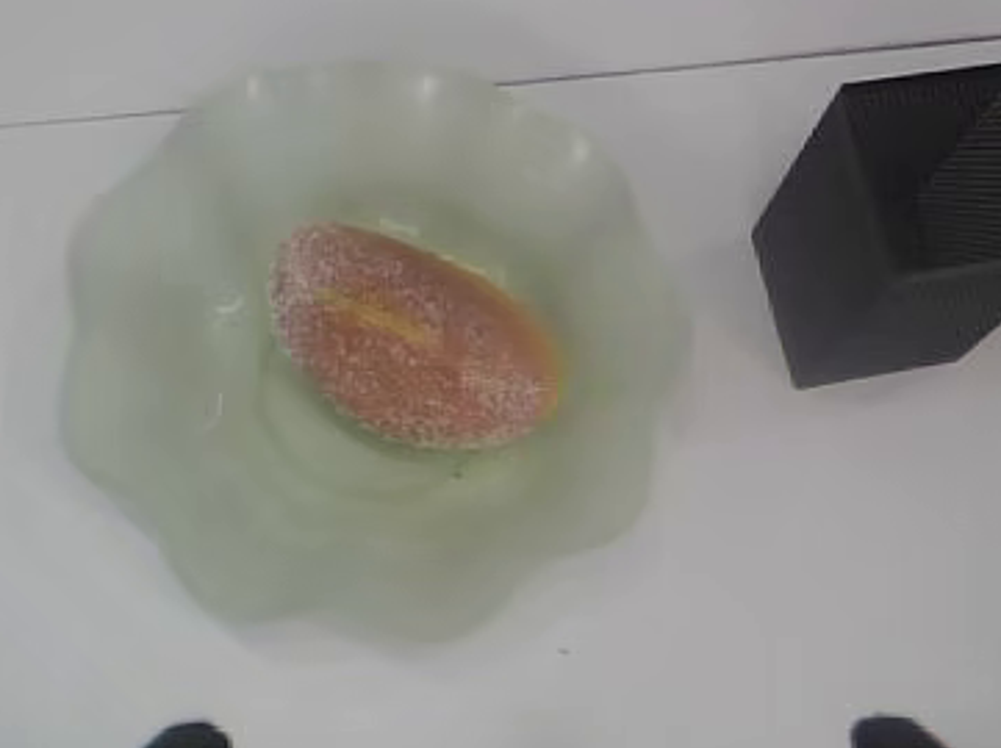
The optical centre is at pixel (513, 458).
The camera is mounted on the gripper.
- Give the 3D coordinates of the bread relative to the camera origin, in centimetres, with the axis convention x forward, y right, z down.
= [46.6, -3.7, -4.2]
